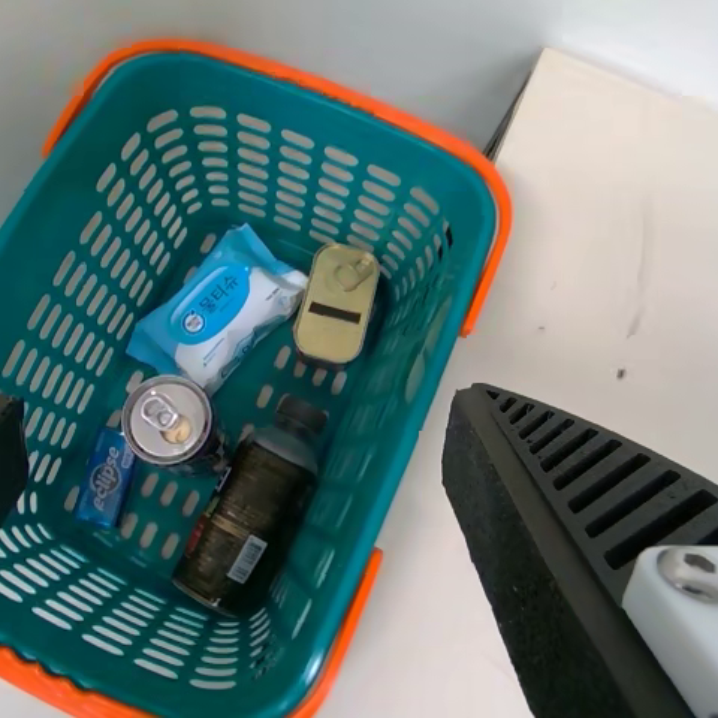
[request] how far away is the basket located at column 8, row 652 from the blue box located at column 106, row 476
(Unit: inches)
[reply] 7.2 in
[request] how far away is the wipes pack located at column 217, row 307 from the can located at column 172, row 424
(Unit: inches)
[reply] 5.8 in
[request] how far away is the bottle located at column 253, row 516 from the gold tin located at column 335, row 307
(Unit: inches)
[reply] 7.0 in
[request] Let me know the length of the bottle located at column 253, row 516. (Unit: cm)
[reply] 16.2 cm
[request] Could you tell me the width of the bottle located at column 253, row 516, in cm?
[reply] 6.3 cm
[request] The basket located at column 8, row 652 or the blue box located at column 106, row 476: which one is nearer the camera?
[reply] the basket
